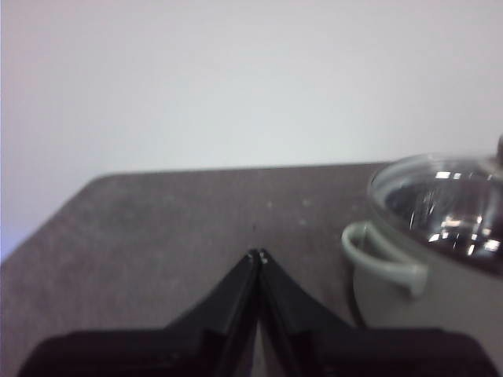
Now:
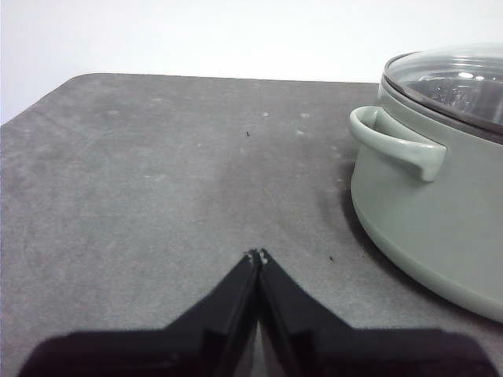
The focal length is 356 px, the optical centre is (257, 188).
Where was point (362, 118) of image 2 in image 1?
[353, 236]
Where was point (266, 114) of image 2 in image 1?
[270, 204]
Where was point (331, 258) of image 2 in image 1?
hidden
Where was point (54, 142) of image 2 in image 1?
[77, 252]
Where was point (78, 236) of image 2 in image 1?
hidden
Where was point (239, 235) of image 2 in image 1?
hidden
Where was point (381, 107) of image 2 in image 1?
[370, 222]
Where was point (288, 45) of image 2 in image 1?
[285, 137]
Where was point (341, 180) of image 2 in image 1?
[345, 271]
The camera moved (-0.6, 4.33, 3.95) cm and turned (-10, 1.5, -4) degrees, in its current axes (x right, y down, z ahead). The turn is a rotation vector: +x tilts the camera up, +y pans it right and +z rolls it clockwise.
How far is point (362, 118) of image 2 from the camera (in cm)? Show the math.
In image 1: (353, 236)
Lens distortion: small
Corrected for the turn = (353, 236) rotated by (10, -1.5, 4) degrees = (341, 180)
Shift in y = 180 - 118 = 62 px
Pixels from centre = 180 - 188 = -8 px
Depth = (focal length * move down - pixels from centre * move ahead) / shift = (356 * 4.33 - (-8) * 3.95) / 62 = (1541.48 - (-31.6)) / 62 = 1573.08 / 62 = 25.4 cm
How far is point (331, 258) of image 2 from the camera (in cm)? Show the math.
In image 1: hidden, so can't triangulate
Depth by eye: about 30.8 cm
